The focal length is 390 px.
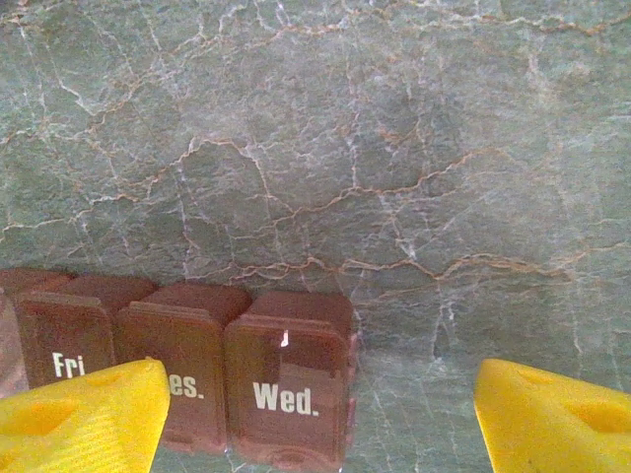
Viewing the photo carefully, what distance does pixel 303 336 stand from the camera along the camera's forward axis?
0.08 meters

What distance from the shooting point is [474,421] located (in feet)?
0.34

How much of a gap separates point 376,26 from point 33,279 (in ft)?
0.38

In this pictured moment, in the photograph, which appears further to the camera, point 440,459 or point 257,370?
point 440,459

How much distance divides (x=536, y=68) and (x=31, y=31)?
0.13 meters

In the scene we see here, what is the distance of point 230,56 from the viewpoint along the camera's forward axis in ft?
0.31

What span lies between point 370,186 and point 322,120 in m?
0.02

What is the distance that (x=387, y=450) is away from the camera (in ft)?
0.37

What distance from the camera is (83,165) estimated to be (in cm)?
11.0

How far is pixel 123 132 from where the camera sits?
0.11m

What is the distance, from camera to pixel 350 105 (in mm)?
93

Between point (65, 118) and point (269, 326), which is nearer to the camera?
point (269, 326)

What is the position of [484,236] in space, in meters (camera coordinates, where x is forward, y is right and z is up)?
(0.094, 0.040, -0.001)

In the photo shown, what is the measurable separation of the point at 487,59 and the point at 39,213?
0.13 metres

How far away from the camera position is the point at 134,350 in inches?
3.69

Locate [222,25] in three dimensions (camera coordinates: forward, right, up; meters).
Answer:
(0.094, -0.024, 0.051)
